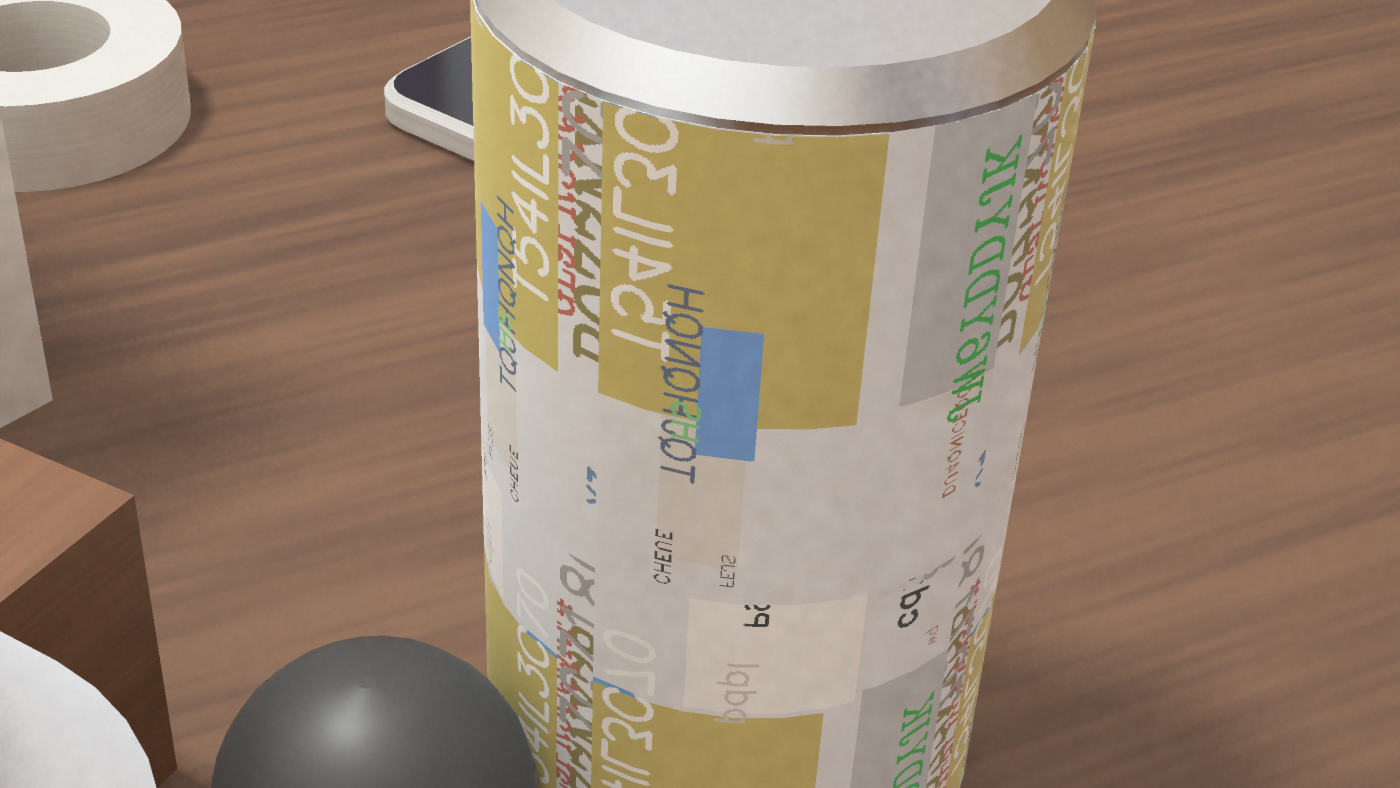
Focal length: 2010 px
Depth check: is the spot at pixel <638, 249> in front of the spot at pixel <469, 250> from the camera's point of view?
yes

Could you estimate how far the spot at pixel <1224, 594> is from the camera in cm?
roughly 31.5 cm

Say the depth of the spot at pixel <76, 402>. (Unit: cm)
roughly 34.1 cm

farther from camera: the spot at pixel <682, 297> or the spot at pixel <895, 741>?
the spot at pixel <895, 741>

